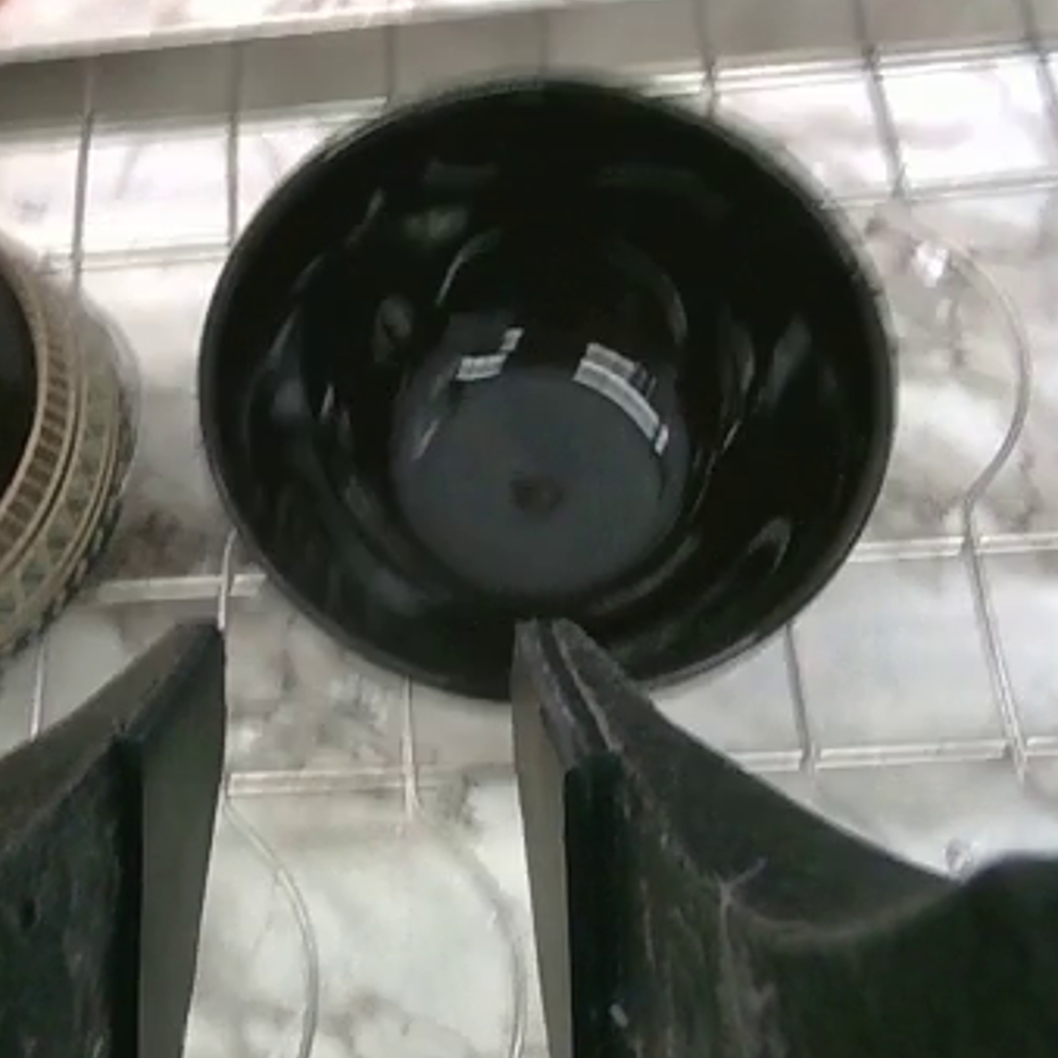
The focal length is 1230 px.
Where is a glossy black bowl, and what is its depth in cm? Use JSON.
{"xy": [544, 347], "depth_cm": 25.8}
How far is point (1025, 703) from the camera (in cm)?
27.6
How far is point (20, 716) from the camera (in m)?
0.299
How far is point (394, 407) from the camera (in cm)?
25.4
